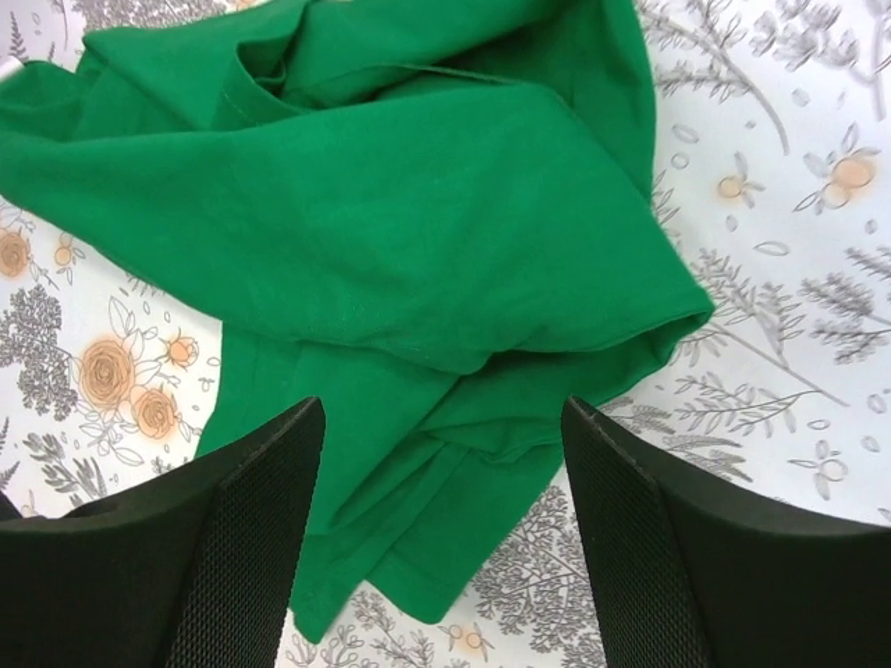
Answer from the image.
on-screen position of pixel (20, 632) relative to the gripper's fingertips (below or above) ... below
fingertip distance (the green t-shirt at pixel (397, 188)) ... 8.4 centimetres
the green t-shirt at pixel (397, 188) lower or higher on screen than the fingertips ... higher
